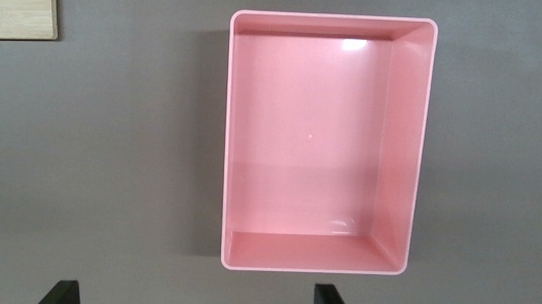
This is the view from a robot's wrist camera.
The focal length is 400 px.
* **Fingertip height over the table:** 42.4cm
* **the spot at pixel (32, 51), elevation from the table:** 0.0cm
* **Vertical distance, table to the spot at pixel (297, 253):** 6.1cm
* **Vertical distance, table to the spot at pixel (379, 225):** 2.2cm
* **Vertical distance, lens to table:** 57.4cm
